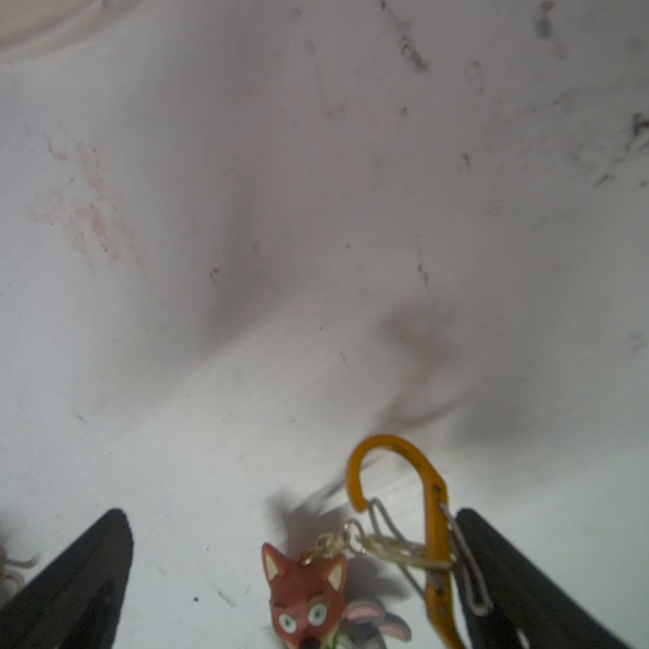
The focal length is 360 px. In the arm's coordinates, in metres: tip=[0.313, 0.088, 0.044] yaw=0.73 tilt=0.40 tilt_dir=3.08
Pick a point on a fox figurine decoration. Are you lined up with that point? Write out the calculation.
Fox figurine decoration: at (307, 582)
Where the gripper would land: (317, 461)
Error right in the image ≈ 0.001 m
Error up in the image ≈ -0.029 m
Image right, in the arm's axes = (cos(yaw), sin(yaw)) = (cos(0.73), sin(0.73)) = (0.745, 0.667)
Image up, in the arm's axes = (-sin(yaw), cos(yaw)) = (-0.667, 0.745)
Move = error right × image right + error up × image up = 0.001 × (0.745, 0.667) + (-0.029) × (-0.667, 0.745) = (0.020, -0.021) m
New position = tip + move = (0.313, 0.088) + (0.020, -0.021) = (0.333, 0.067) m
Length of the move = √(0.020² + (-0.021)²) = 0.029 m
Lined up (within 0.02 m)? 0.029 ≥ 0.02, so no
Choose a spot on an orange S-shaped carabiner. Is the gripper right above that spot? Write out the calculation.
Orange S-shaped carabiner: at (437, 535)
Where the gripper would land: (317, 461)
Error right in the image ≈ 0.038 m
Error up in the image ≈ -0.010 m
Image right, in the arm's axes = (cos(yaw), sin(yaw)) = (cos(0.73), sin(0.73)) = (0.745, 0.667)
Image up, in the arm's axes = (-sin(yaw), cos(yaw)) = (-0.667, 0.745)
Move = error right × image right + error up × image up = 0.038 × (0.745, 0.667) + (-0.010) × (-0.667, 0.745) = (0.035, 0.018) m
New position = tip + move = (0.313, 0.088) + (0.035, 0.018) = (0.348, 0.106) m
Length of the move = √(0.035² + 0.018²) = 0.039 m
Lined up (within 0.02 m)? 0.039 ≥ 0.02, so no
